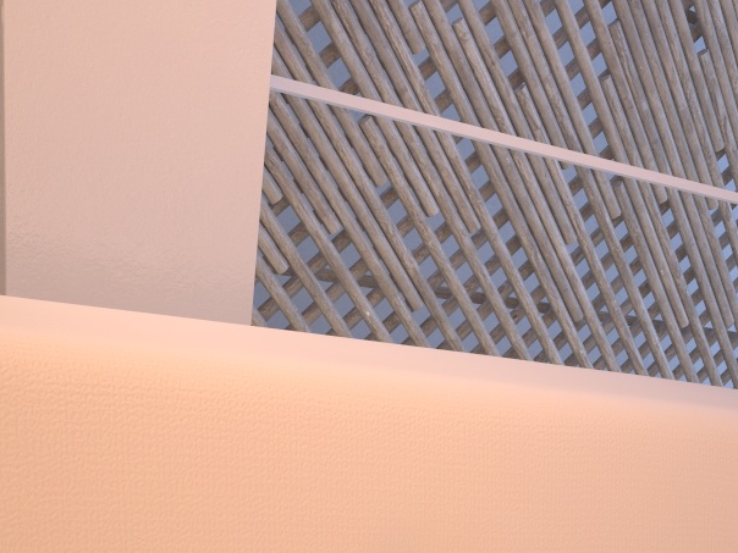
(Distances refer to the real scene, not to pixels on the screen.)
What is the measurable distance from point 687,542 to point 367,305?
2199 millimetres

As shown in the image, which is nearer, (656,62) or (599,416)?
(599,416)

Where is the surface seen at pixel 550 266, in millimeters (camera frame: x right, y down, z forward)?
(482, -27, 2854)

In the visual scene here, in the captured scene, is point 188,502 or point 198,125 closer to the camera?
point 188,502

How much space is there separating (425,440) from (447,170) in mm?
2330

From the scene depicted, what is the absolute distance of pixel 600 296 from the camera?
304cm

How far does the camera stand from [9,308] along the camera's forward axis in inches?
14.4

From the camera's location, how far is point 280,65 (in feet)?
7.99

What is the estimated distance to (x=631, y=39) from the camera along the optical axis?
114 inches

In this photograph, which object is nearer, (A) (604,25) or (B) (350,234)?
(B) (350,234)

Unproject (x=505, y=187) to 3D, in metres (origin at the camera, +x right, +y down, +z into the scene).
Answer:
(0.34, -0.21, 2.74)

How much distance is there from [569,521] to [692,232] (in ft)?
9.39

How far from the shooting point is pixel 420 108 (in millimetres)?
2616

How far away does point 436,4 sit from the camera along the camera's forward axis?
260cm

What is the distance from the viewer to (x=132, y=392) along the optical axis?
0.32 metres

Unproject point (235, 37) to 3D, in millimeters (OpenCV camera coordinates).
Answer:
(-76, -129, 702)

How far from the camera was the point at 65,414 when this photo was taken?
305 millimetres

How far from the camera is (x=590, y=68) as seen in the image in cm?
284

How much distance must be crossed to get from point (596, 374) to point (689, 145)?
2708 millimetres

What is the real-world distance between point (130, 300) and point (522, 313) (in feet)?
7.47

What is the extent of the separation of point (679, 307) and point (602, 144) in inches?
54.2

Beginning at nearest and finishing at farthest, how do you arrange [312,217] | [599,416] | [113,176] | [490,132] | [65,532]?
[65,532]
[599,416]
[113,176]
[490,132]
[312,217]

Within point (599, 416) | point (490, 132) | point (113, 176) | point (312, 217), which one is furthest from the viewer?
point (312, 217)
